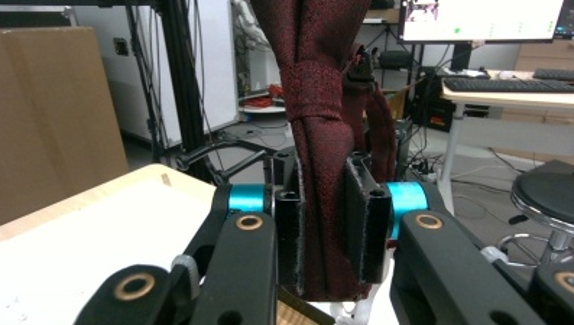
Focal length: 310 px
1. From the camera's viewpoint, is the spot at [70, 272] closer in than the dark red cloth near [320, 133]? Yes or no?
no
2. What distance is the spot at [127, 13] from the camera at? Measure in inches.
about 45.0 in
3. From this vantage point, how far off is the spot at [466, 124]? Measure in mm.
about 1551 mm
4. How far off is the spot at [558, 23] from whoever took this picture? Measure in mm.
about 1239 mm
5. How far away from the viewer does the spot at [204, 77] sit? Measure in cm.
about 226.0 cm
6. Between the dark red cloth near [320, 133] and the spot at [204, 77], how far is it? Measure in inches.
about 91.7 in
